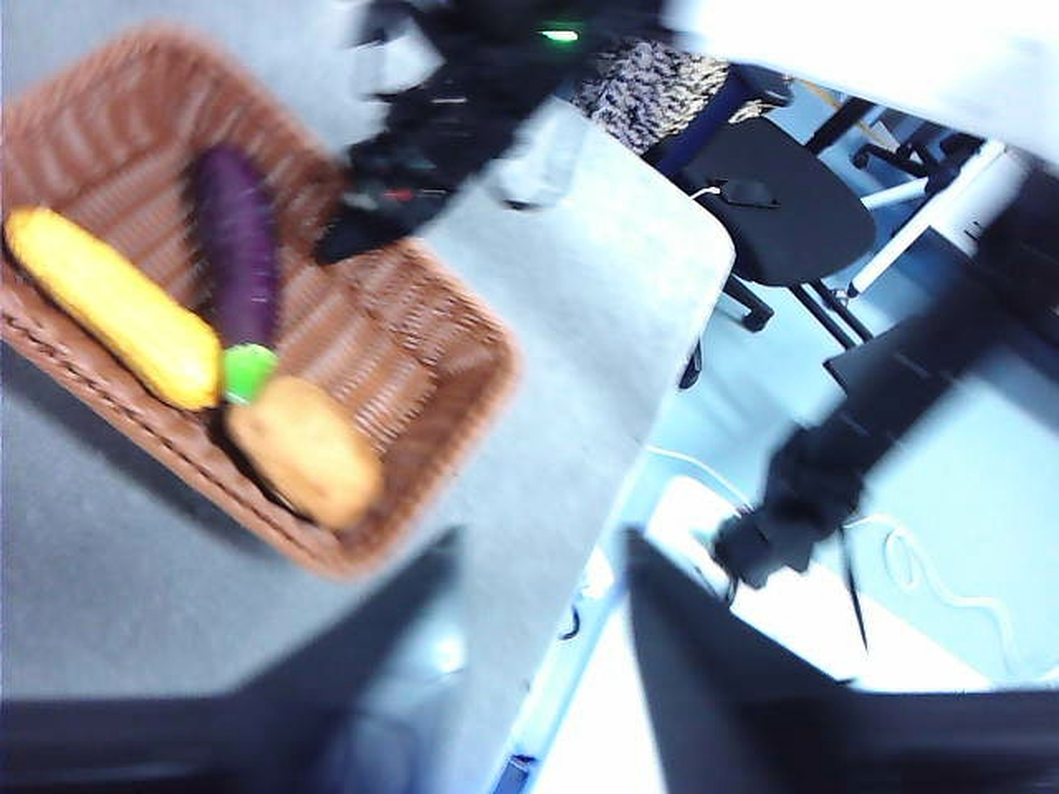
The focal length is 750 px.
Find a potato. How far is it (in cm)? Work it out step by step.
Location: (303, 450)
Opposite edges: (260, 388), (361, 517)
Size in the image = sqrt((361 - 260)^2 + (517 - 388)^2) = 164 px
True size ≈ 10.1 cm
Depth = focal length * true size / size in the image = 750 * 10.1 / 164 = 46.2 cm
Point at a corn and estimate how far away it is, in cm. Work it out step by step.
Location: (113, 306)
Opposite edges: (93, 333), (143, 275)
Size in the image = sqrt((143 - 93)^2 + (333 - 275)^2) = 77 px
True size ≈ 4.3 cm
Depth = focal length * true size / size in the image = 750 * 4.3 / 77 = 41.9 cm
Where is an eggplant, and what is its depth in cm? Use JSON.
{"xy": [237, 248], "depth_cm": 47.7}
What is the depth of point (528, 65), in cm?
37.4
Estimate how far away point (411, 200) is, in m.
0.410
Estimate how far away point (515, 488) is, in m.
0.594
